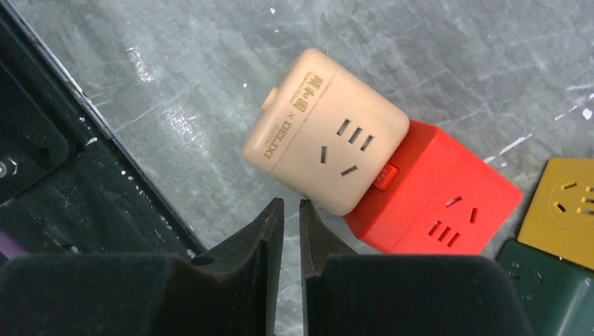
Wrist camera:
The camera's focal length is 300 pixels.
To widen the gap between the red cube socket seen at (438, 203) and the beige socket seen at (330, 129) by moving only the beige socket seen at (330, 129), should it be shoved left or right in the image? left
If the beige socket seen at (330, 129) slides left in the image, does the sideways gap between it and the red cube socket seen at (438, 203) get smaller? no
